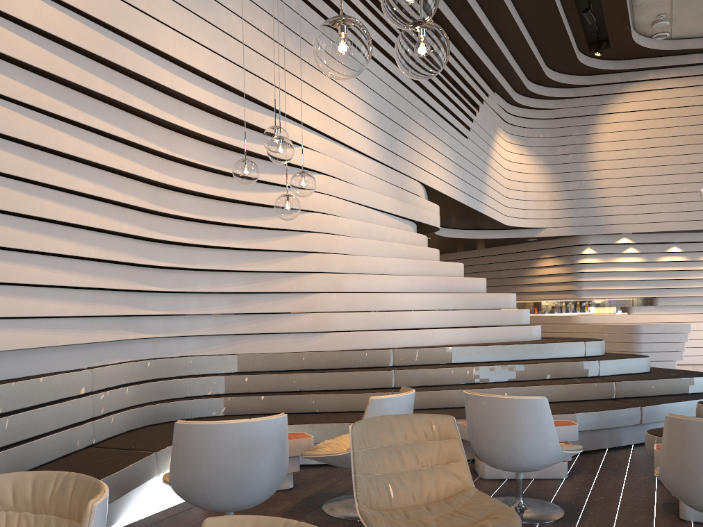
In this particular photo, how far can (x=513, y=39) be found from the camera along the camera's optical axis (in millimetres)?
10323

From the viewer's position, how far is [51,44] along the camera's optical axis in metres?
3.30

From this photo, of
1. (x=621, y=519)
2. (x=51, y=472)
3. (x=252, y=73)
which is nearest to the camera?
(x=51, y=472)

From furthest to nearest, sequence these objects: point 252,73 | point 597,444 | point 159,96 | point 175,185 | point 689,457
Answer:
point 597,444, point 252,73, point 175,185, point 159,96, point 689,457

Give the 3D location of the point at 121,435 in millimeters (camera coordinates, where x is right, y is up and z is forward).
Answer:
(-1703, -1269, 4401)

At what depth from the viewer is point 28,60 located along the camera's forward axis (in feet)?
10.4

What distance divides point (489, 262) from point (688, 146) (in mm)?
4653

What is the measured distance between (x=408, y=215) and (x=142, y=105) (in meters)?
3.94

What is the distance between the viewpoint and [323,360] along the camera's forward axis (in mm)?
5495

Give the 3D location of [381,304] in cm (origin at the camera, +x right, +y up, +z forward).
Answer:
(28, -40, 588)

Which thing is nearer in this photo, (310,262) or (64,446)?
(64,446)

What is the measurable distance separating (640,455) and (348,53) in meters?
4.69

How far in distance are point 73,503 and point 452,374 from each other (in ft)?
13.9

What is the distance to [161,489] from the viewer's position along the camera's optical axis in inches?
162

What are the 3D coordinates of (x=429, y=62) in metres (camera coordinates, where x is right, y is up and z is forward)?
(0.23, 0.59, 1.90)

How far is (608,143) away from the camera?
12.4 meters

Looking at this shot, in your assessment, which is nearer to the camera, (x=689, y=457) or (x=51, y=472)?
(x=51, y=472)

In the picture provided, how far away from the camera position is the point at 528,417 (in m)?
3.44

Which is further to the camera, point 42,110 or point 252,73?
point 252,73

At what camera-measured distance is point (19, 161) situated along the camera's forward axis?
3.20 metres

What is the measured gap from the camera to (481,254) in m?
14.8

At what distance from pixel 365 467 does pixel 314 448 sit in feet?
4.30

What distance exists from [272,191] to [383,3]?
3.47 meters
